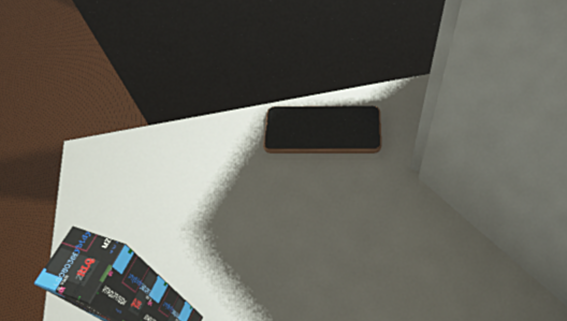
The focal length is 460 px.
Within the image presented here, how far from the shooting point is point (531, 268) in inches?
17.12

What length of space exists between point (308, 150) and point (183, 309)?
0.228 metres

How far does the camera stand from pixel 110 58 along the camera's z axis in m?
0.859

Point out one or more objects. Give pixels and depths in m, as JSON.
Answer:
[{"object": "phone", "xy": [323, 129], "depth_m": 0.559}, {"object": "box", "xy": [120, 291], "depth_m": 0.316}]

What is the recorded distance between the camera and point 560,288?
0.414 m

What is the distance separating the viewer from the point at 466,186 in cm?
44.5

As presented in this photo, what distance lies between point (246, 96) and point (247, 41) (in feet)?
0.485

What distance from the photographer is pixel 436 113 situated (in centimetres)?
41.6

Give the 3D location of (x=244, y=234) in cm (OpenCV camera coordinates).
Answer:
(-4.2, 8.0, 50.6)

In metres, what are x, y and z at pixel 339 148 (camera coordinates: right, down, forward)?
(0.066, -0.014, 0.541)

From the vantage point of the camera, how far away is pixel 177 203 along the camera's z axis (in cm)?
53.7

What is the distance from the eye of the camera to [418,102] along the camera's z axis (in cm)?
57.5

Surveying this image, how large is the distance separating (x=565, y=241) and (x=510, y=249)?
0.262 ft

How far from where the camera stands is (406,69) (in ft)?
3.244
